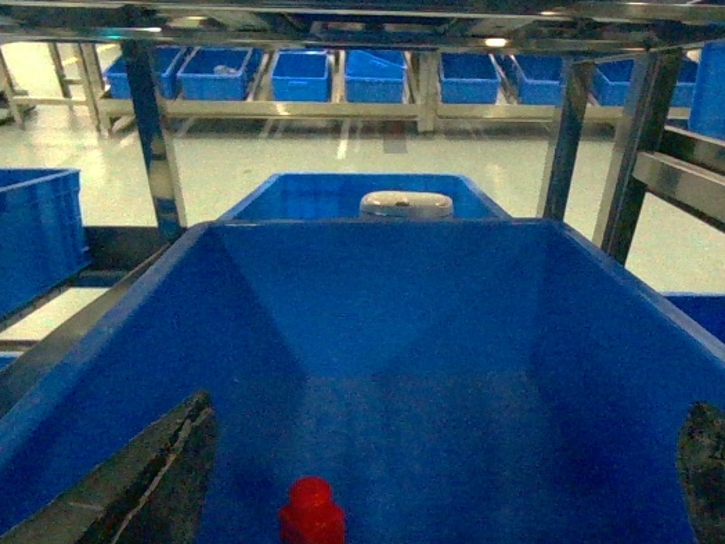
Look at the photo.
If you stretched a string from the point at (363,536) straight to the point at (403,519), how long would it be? 3.3 cm.
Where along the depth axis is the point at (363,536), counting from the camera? 38.8 cm.
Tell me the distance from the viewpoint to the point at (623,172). 86.1 cm.
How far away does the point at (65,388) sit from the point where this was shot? 26.9 cm.
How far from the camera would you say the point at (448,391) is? 55.5 cm.
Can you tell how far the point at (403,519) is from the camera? 40.2 cm.
